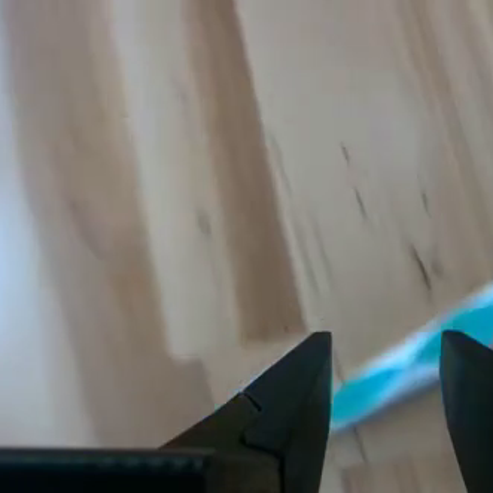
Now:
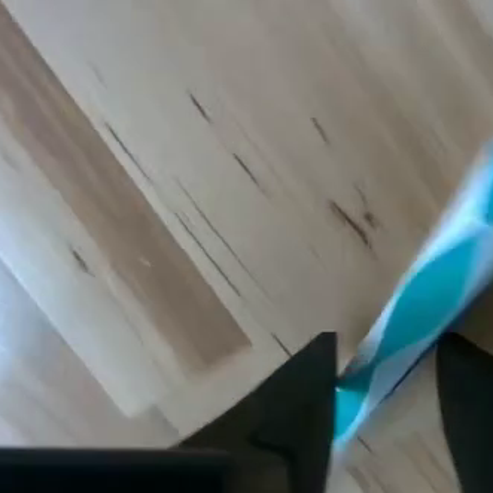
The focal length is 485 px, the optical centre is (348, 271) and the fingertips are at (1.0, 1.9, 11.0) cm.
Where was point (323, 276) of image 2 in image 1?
[386, 298]
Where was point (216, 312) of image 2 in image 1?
[290, 297]
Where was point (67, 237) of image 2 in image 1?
[204, 206]
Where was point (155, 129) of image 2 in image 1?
[308, 157]
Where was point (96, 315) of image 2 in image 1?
[193, 268]
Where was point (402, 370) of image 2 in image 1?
[413, 388]
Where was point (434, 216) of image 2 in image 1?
[484, 281]
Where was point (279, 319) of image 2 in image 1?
[337, 318]
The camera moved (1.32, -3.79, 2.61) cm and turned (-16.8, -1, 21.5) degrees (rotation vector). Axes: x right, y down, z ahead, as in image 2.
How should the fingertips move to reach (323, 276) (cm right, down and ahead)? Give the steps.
In image 1: (386, 298)
Lens distortion: small
Without the rotation = (386, 298) rotated by (16.8, 1, -21.5) degrees = (376, 139)
Disparity in y = 139 - 276 = -137 px
Pixels from centre = 139 - 271 = -132 px
Depth = (focal length * move down - pixels from centre * move ahead) / disparity = (485 * (-3.79) - (-132) * 2.61) / (-137) = (-1838.15 - (-344.52)) / (-137) = -1493.63 / (-137) = 10.9 cm
Right of the camera = (x - centre x) * depth / focal length = (323 - 348) * 10.9 / 485 = -0.6 cm
Down from the camera = (y - centre y) * depth / focal length = (276 - 271) * 10.9 / 485 = 0.1 cm
From the fingertips = (right, down, depth) - fingertips = (-0.6, 0.1, 10.9) - (1.0, 1.9, 11.0) = (-1.6, -1.8, -0.1) cm
Between the fingers? maybe
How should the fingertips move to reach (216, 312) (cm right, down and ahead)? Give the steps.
In image 1: (290, 297)
Lens distortion: small
Without the rotation = (290, 297) rotated by (16.8, 1, -21.5) degrees = (284, 175)
Disparity in y = 175 - 312 = -137 px
Pixels from centre = 175 - 271 = -96 px
Depth = (focal length * move down - pixels from centre * move ahead) / disparity = (485 * (-3.79) - (-96) * 2.61) / (-137) = (-1838.15 - (-250.56)) / (-137) = -1587.59 / (-137) = 11.6 cm
Right of the camera = (x - centre x) * depth / focal length = (216 - 348) * 11.6 / 485 = -3.2 cm
Down from the camera = (y - centre y) * depth / focal length = (312 - 271) * 11.6 / 485 = 1.0 cm
From the fingertips = (right, down, depth) - fingertips = (-3.2, 1.0, 11.6) - (1.0, 1.9, 11.0) = (-4.2, -0.9, 0.6) cm
Between the fingers? maybe
